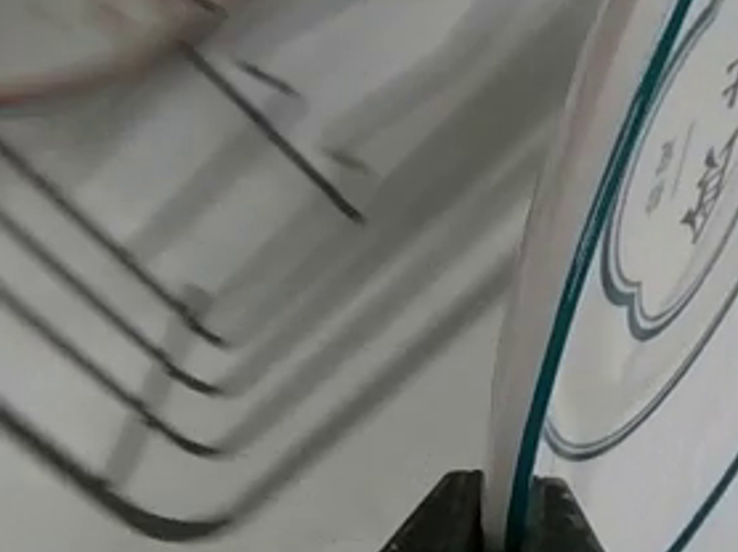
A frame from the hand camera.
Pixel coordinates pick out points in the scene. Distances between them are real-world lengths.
What is the direct line distance between the spot at pixel (x=264, y=152) and the spot at pixel (x=277, y=343)? Use a full sentence.

As the crow flies, the spot at pixel (x=264, y=152) to the spot at pixel (x=277, y=343) is 6.8 centimeters.

Along the viewing direction, how far away is the spot at pixel (x=264, y=152)? Use a full sentence.

Measured from the camera, the spot at pixel (x=264, y=152) is 37.2 centimeters away.

How far apart, point to point, are the spot at pixel (x=391, y=216) and the spot at pixel (x=282, y=94)? Use a full sentence.

The actual distance between the spot at pixel (x=391, y=216) and the spot at pixel (x=282, y=94) is close to 5.4 centimeters.

How far does the spot at pixel (x=285, y=492) sit from the spot at pixel (x=216, y=6)? Use a full sentence.

Measured in 3D, the distance from the spot at pixel (x=216, y=6) to the spot at pixel (x=285, y=492) is 17.4 centimeters.

